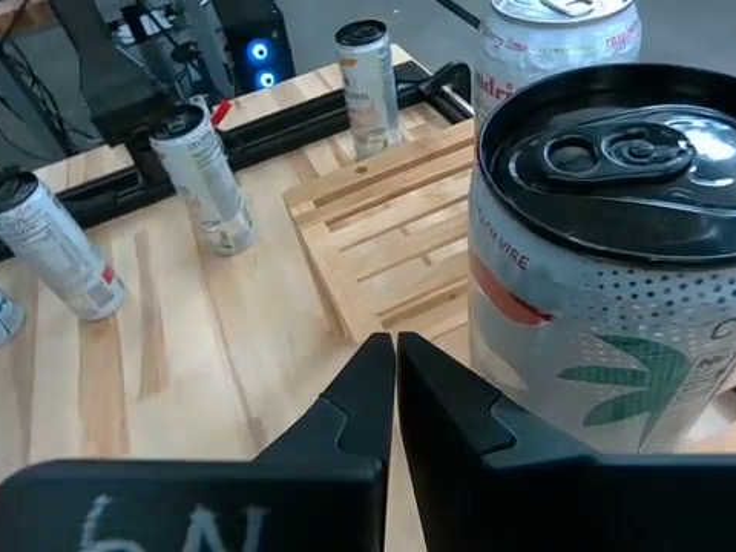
- If a spotlight sweeping sideways lit the silver can at column 184, row 140 first and then the tall can at column 25, row 213, which way was it moving, right or left?
= left
- Which way would a fan aimed from the tall can at column 25, row 213 at the silver can at column 184, row 140 push the air, right or left as seen by the camera?
= right
